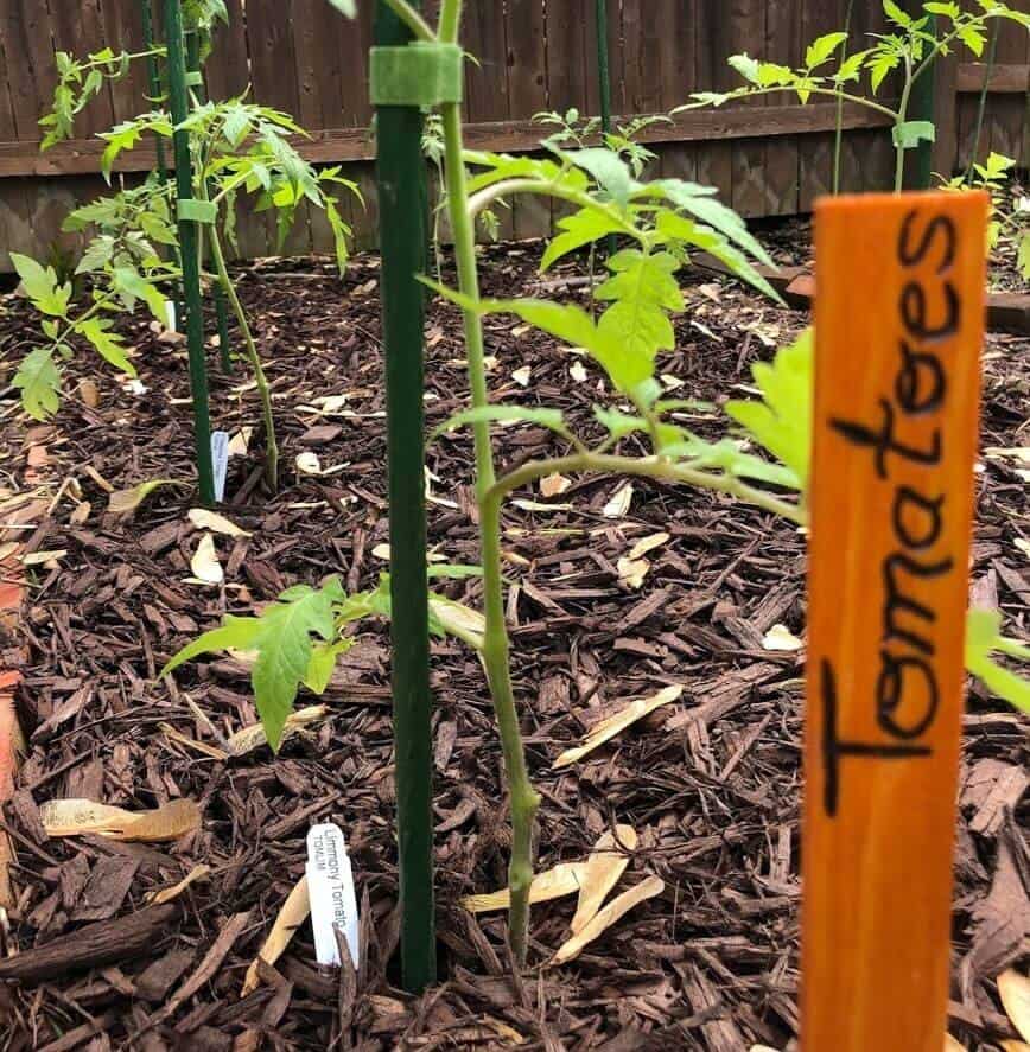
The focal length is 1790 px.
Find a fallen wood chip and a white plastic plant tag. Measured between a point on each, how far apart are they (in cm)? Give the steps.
Fallen wood chip: at (120, 820), depth ≈ 98.7 cm
White plastic plant tag: at (331, 893), depth ≈ 87.2 cm
Difference in the image plane ≈ 12.9 cm
Depth difference = 98.7 - 87.2 = 11.5 cm
Straight-line distance = √(difference in the image plane² + depth difference²) = √(12.9² + 11.5²) = 17.3 cm
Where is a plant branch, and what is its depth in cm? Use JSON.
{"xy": [649, 471], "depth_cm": 64.5}
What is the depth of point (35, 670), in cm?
114.4
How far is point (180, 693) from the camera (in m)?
1.127
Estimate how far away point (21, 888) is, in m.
0.930
